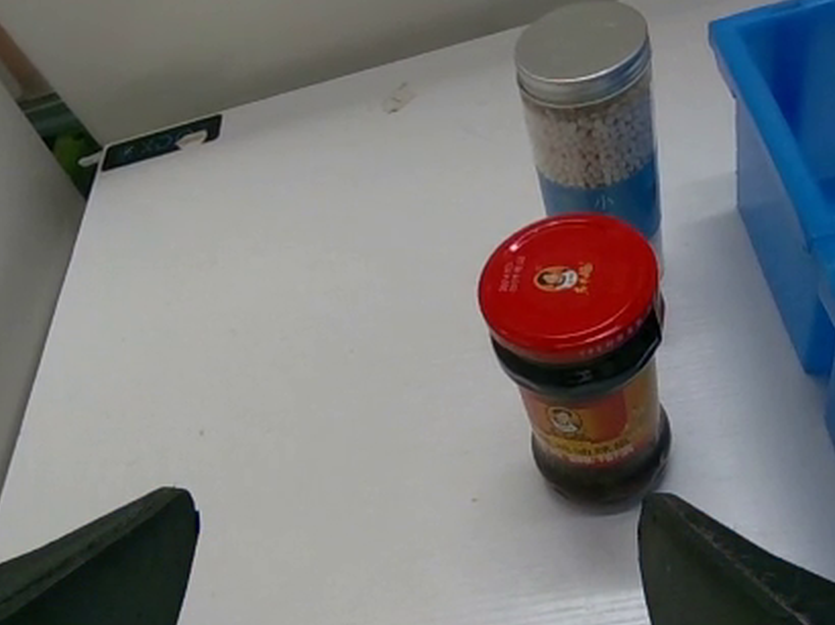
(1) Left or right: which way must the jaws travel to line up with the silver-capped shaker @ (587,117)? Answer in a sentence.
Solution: Compared with the jaws, the silver-capped shaker @ (587,117) is off to the right.
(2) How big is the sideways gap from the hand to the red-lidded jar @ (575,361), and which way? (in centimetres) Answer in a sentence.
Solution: To be in line with the red-lidded jar @ (575,361), the fingertips should slide 5.2 cm to the right.
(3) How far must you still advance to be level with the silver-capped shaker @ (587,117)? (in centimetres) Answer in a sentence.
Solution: The axial distance from the jaws to the silver-capped shaker @ (587,117) is 23.8 cm.
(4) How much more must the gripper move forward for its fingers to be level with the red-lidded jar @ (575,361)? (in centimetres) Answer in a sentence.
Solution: The forward distance from the fingertips along the tool axis to the red-lidded jar @ (575,361) is 11.5 cm.
